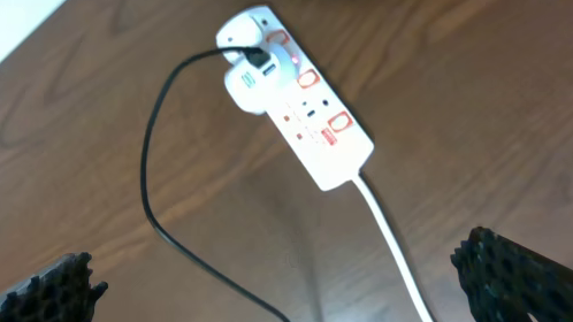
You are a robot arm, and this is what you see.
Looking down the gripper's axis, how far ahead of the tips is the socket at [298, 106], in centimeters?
~27.6 centimeters
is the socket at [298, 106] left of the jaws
no
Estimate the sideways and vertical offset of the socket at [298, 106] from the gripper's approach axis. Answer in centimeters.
right by 3.5 centimeters, down by 5.4 centimeters
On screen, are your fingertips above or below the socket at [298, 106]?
below
